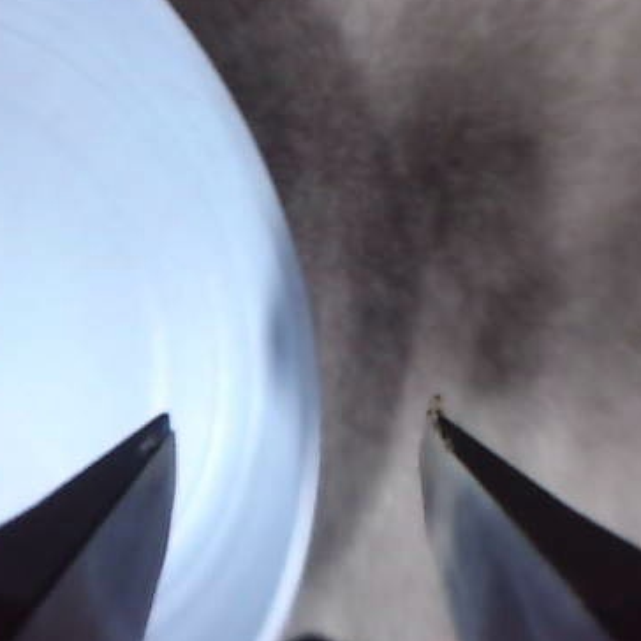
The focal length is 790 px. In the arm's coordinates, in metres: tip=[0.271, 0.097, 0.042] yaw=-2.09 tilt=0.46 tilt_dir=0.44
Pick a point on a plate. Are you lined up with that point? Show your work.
Plate: pixel (9, 247)
Going straight down, the gripper lands at: (369, 415)
Error right in the image ≈ -0.081 m
Error up in the image ≈ 0.030 m
Image right, in the arm's axes = (cos(yaw), sin(yaw)) = (cos(-2.09), sin(-2.09)) = (-0.496, -0.868)
Image up, in the arm's axes = (-sin(yaw), cos(yaw)) = (0.868, -0.496)
Move = error right × image right + error up × image up = -0.081 × (-0.496, -0.868) + 0.030 × (0.868, -0.496) = (0.066, 0.055) m
New position = tip + move = (0.271, 0.097) + (0.066, 0.055) = (0.337, 0.152) m
Length of the move = √(0.066² + 0.055²) = 0.086 m
Lined up (within 0.02 m)? 0.086 ≥ 0.02, so no
